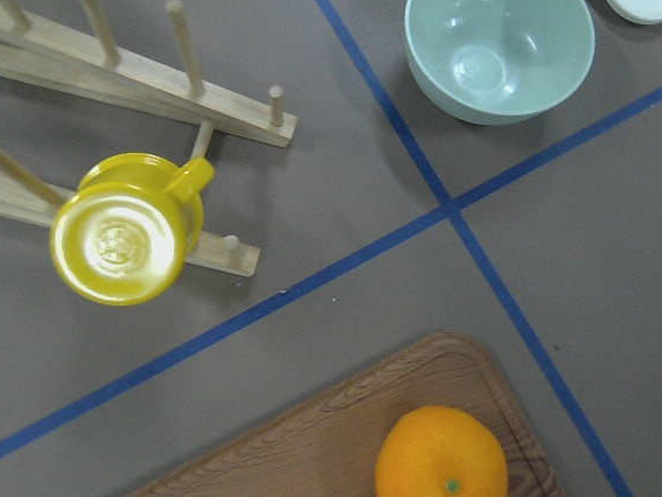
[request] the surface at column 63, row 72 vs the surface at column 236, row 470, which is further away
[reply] The surface at column 63, row 72
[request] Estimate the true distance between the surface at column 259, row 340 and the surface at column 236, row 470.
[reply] 83 millimetres
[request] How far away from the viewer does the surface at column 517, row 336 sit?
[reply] 380 millimetres
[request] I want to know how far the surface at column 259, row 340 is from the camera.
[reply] 366 millimetres
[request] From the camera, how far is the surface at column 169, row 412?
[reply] 351 millimetres
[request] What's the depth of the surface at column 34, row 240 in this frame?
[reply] 371 millimetres
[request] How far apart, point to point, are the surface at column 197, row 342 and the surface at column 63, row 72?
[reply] 216 millimetres
